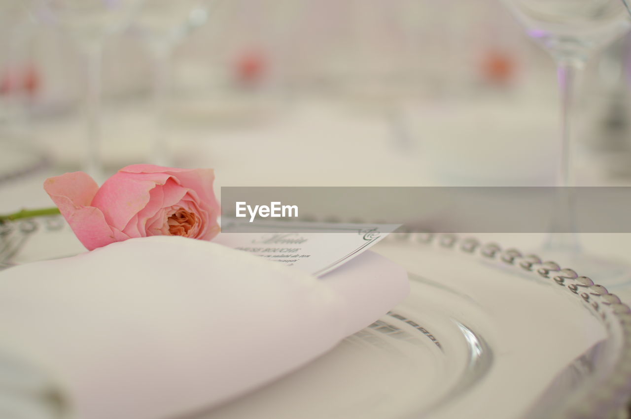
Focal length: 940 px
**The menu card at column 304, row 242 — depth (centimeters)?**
I'd estimate 36.7 centimeters.

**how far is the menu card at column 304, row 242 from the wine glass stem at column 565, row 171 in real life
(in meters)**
Looks like 0.187 meters.

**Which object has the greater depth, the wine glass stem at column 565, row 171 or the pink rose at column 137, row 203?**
Looks like the wine glass stem.

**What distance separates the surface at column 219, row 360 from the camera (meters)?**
0.283 meters from the camera.

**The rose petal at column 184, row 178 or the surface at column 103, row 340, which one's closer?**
Should be the surface at column 103, row 340.

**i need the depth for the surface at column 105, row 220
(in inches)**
I'd estimate 13.6 inches.

